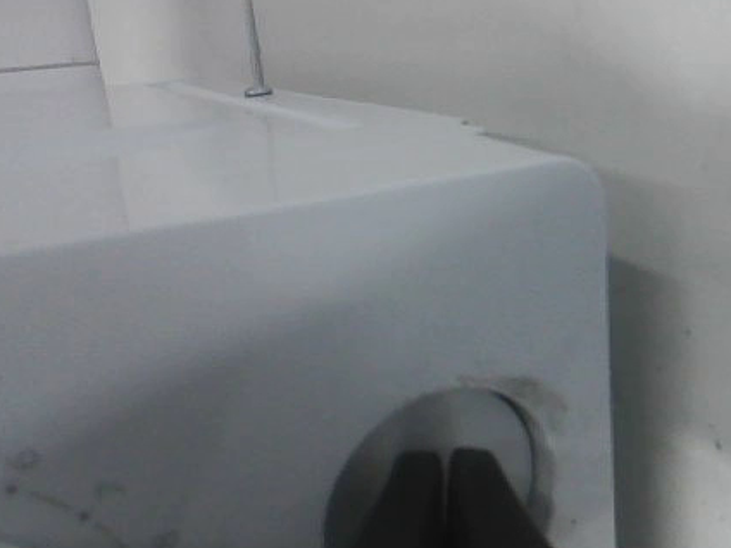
Seen from the camera, the spot at (154, 460) lies at a depth of 10 cm.
From the viewpoint of this photo, the spot at (45, 469) is 10 cm away.
The z-distance from the camera to the spot at (449, 328) is 11 cm.
Seen from the camera, the spot at (480, 409) lies at a depth of 11 cm.
Weighing the spot at (538, 128) against the spot at (447, 257) for camera distance, the nearer is the spot at (447, 257).
